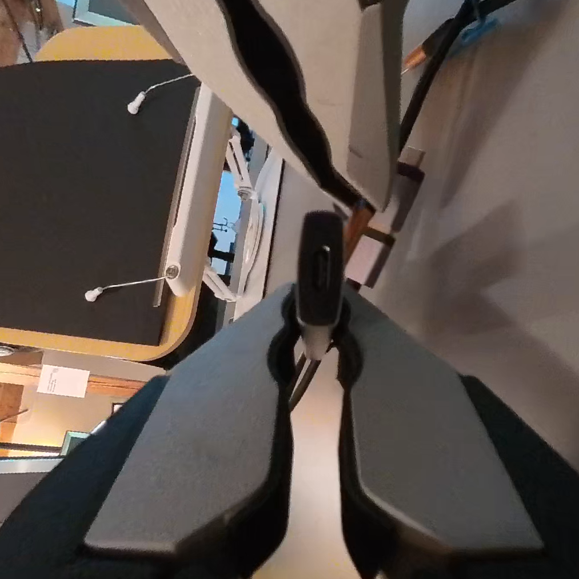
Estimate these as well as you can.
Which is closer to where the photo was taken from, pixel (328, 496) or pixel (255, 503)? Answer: pixel (255, 503)
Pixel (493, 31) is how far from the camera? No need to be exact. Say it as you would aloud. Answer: seventeen centimetres
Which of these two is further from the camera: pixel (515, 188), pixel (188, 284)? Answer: pixel (188, 284)
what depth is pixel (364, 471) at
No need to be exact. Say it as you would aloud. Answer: seven centimetres
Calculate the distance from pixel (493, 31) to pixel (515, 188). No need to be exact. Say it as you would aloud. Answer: seven centimetres
